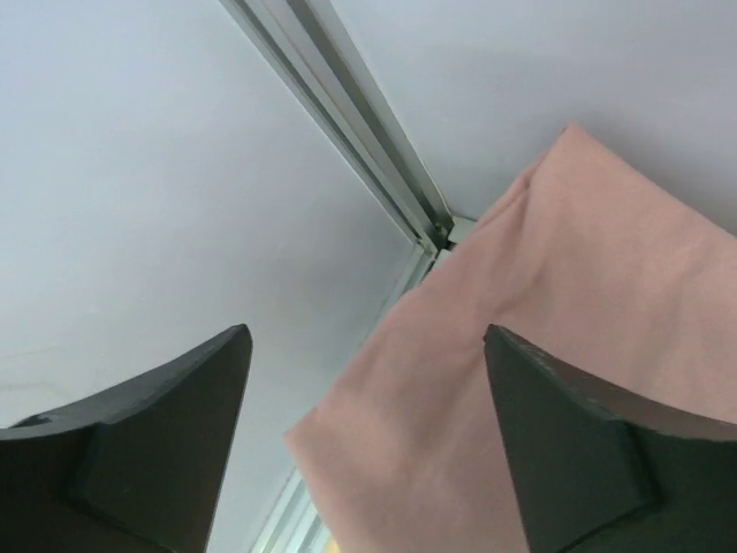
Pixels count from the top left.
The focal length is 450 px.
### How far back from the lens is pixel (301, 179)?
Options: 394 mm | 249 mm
249 mm

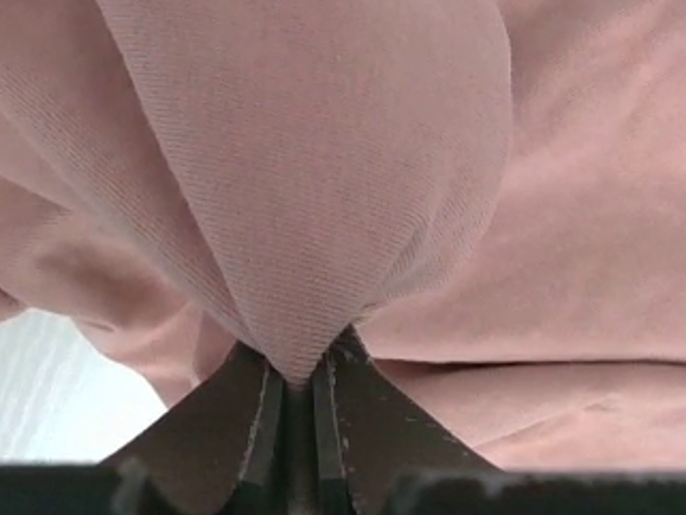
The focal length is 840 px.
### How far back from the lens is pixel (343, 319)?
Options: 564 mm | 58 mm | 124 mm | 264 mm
124 mm

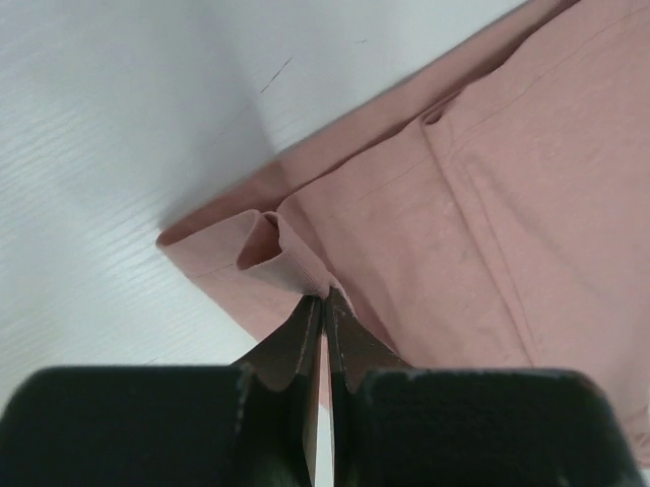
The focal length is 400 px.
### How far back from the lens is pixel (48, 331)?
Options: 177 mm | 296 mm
177 mm

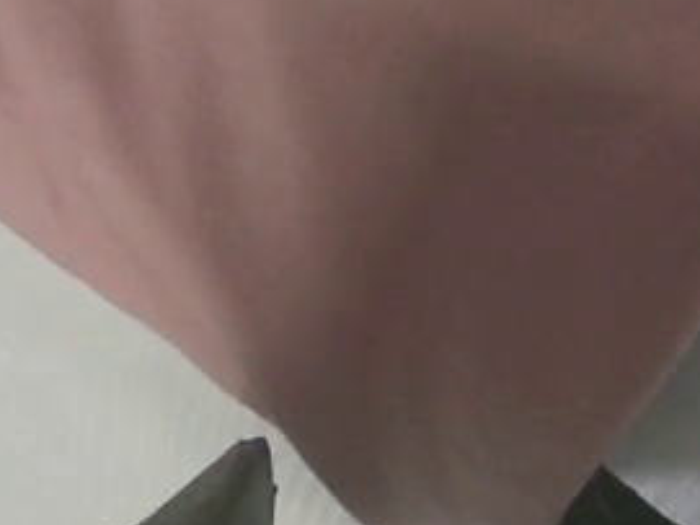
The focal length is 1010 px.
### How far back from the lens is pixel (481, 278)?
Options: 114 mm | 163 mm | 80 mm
114 mm

